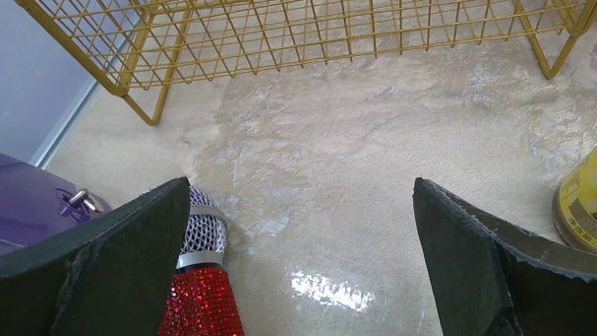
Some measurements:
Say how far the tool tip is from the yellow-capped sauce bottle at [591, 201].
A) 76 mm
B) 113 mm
B) 113 mm
